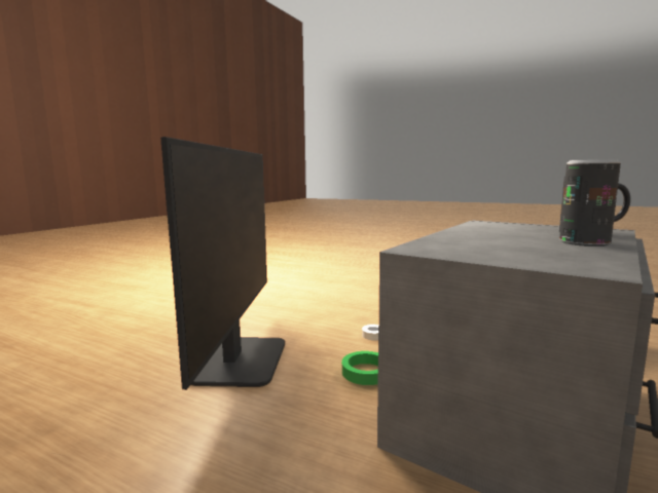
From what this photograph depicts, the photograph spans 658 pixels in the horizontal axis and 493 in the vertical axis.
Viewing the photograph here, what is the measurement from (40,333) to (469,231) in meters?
1.091

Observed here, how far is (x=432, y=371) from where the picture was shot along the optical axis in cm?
53.6

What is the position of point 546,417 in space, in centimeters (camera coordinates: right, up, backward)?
(24.7, -19.5, -46.1)

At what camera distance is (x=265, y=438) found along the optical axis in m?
0.634

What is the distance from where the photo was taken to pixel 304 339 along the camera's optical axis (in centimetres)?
100.4

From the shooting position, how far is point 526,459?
48.1 cm

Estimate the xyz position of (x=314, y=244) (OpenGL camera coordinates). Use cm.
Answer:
(-8.4, 0.9, -228.6)

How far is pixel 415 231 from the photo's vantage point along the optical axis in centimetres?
274.2

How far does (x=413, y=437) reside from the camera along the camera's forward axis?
569mm

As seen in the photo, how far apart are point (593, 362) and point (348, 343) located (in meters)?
0.610

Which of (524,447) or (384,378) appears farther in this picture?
(384,378)

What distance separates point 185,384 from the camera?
0.589m

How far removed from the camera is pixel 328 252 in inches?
81.88

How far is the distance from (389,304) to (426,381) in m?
0.113

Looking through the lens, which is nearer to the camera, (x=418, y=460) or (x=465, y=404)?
(x=465, y=404)

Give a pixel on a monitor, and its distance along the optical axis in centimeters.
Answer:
(217, 262), 72.3 centimeters

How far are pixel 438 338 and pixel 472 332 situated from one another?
46 millimetres

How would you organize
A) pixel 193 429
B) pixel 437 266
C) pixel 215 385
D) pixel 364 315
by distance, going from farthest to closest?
1. pixel 364 315
2. pixel 215 385
3. pixel 193 429
4. pixel 437 266

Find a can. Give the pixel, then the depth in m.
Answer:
[589,202], 0.569 m
